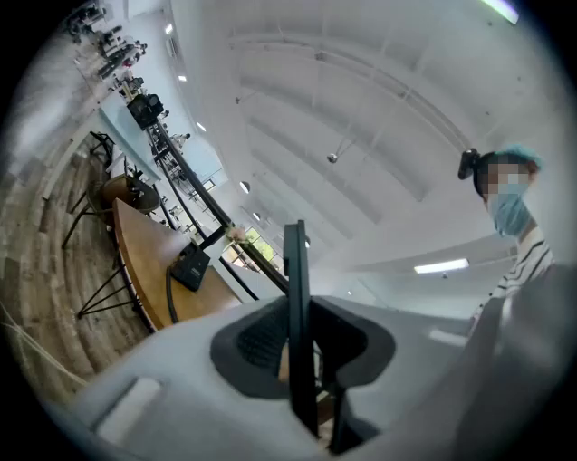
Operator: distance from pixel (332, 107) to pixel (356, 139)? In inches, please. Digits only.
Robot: 33.7
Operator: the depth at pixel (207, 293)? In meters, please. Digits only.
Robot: 0.592
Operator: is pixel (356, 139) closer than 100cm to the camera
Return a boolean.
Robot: False
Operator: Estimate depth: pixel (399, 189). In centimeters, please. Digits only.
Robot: 232.9
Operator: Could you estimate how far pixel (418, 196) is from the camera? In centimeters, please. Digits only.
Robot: 209.4
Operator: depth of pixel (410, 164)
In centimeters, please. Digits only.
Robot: 188.3
